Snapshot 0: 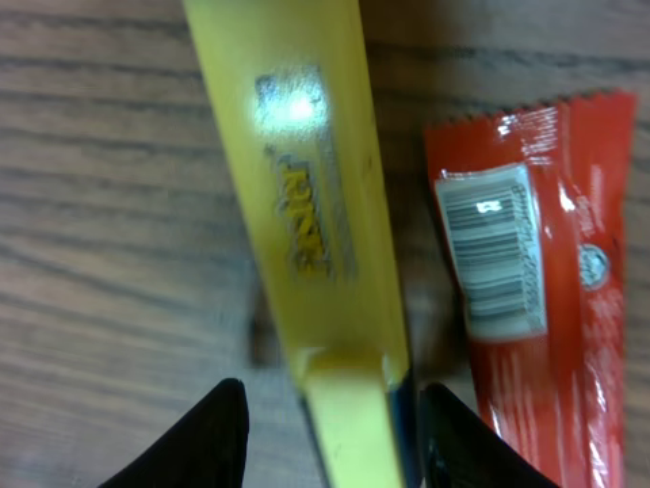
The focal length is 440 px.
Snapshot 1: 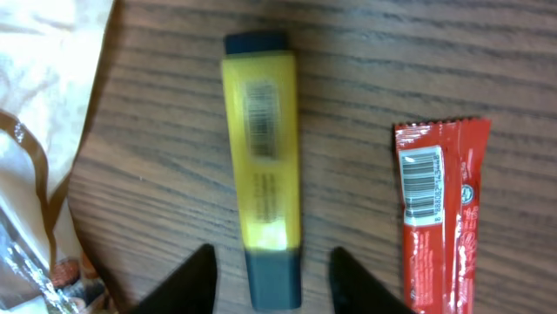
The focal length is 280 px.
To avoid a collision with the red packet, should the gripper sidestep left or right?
left
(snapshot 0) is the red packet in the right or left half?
right
